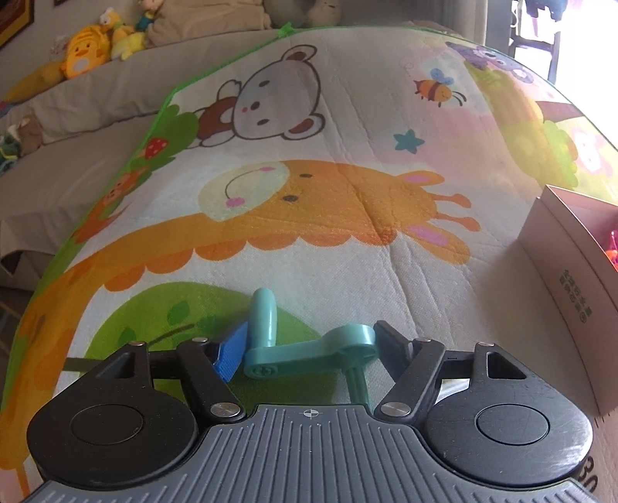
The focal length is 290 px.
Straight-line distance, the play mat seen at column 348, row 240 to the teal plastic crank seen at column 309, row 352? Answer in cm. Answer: Between the play mat seen at column 348, row 240 and the teal plastic crank seen at column 309, row 352, the distance is 12.6 centimetres.
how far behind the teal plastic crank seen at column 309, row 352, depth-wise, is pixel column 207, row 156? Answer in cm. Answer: The range offset of pixel column 207, row 156 beyond the teal plastic crank seen at column 309, row 352 is 29.9 centimetres.
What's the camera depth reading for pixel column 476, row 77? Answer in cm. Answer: Looking through the camera, pixel column 476, row 77 is about 35.4 centimetres away.
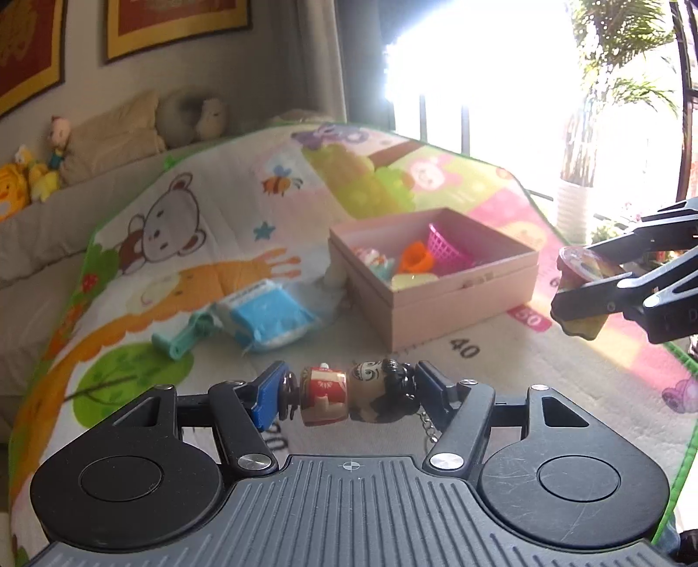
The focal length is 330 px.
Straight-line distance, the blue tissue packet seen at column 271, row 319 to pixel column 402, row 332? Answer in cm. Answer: Between the blue tissue packet seen at column 271, row 319 and pixel column 402, row 332, the distance is 12.9 centimetres.
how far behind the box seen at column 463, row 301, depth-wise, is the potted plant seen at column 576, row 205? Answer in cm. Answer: The range offset of the potted plant seen at column 576, row 205 beyond the box seen at column 463, row 301 is 117.1 centimetres.
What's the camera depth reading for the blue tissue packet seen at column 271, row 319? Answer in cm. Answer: Looking through the camera, the blue tissue packet seen at column 271, row 319 is about 31.7 centimetres away.
